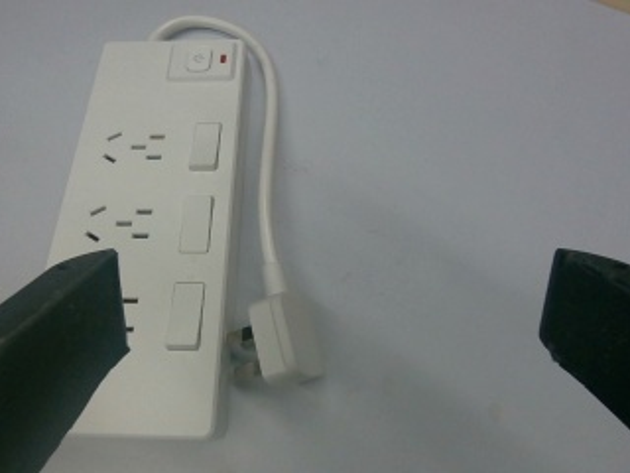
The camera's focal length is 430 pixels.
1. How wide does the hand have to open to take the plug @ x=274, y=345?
3.8 centimeters
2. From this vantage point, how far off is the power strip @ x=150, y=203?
21.0 centimeters
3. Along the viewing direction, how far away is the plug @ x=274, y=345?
17.1 centimeters
